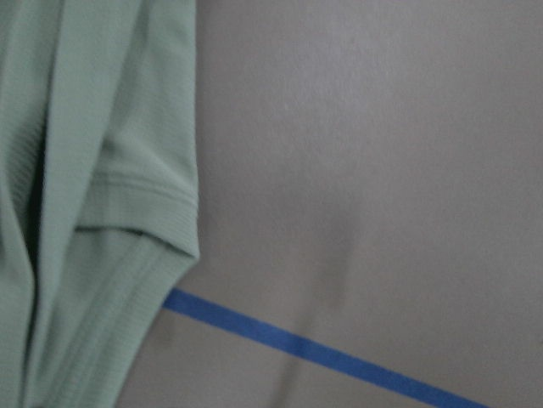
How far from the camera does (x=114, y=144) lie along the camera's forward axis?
172 mm

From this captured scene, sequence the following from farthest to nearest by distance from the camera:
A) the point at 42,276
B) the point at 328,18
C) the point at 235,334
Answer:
1. the point at 328,18
2. the point at 235,334
3. the point at 42,276

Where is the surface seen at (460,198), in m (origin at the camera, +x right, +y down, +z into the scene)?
(0.110, -0.002, 0.229)

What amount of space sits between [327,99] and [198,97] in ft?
0.213

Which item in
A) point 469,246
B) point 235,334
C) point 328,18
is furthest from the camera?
point 469,246

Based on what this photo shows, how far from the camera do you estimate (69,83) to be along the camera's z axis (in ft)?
0.550

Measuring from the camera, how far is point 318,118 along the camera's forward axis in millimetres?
200

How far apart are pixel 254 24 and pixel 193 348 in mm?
159

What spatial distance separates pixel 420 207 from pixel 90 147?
0.172 metres

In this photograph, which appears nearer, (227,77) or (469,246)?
(227,77)

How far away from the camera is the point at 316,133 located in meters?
0.199

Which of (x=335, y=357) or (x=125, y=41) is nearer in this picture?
(x=125, y=41)

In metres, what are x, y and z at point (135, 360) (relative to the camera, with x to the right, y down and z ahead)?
(-0.060, 0.070, 0.173)

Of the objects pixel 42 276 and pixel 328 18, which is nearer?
pixel 42 276

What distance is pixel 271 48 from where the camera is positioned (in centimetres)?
19.7

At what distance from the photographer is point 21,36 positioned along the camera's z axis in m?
0.164

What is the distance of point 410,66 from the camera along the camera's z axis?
22.0 centimetres

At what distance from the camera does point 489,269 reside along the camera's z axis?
23.3 cm

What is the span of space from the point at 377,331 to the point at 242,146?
12.0cm

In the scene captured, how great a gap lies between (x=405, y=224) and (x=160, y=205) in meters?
0.131

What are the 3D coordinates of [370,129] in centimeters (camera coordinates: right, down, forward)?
(5.2, -3.9, 20.8)

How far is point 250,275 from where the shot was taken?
0.185 m

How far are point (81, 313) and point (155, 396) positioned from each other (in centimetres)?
5.0
